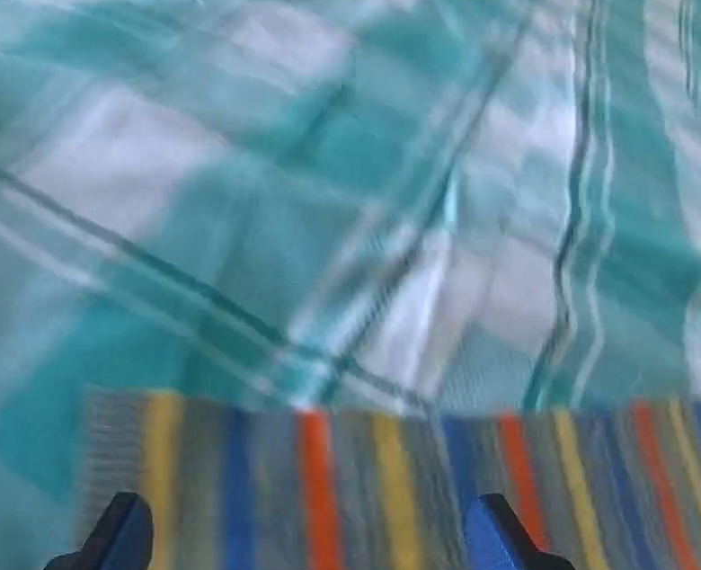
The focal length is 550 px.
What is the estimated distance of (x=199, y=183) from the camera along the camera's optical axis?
226 mm

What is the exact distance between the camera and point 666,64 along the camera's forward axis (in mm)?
687

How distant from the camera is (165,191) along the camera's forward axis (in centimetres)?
22.1

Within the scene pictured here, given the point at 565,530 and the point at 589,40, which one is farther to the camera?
the point at 589,40

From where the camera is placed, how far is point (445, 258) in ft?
0.768

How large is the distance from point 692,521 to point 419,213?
0.633 ft

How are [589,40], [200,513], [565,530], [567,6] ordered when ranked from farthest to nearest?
[567,6] > [589,40] > [565,530] > [200,513]

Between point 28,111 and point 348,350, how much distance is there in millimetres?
197

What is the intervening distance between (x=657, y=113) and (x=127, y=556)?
601 mm

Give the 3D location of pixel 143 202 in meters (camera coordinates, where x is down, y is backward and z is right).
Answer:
(-0.035, -0.217, -0.084)

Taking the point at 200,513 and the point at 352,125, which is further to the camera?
the point at 352,125

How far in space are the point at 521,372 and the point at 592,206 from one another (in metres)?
0.140

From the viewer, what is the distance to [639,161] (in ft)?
1.253

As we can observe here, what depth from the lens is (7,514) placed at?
137mm

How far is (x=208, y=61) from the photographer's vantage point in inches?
11.85

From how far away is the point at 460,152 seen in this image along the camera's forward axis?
0.308m

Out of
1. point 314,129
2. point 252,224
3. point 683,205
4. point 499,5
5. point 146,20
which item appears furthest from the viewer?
point 499,5

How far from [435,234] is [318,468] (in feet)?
0.396

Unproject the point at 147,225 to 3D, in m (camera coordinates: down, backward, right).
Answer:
(-0.025, -0.212, -0.080)

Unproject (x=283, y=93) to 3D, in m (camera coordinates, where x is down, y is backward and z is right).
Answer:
(-0.107, -0.297, -0.036)

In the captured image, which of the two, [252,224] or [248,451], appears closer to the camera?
[248,451]

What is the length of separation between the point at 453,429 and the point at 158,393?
0.105 meters

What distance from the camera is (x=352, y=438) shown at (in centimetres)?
18.3
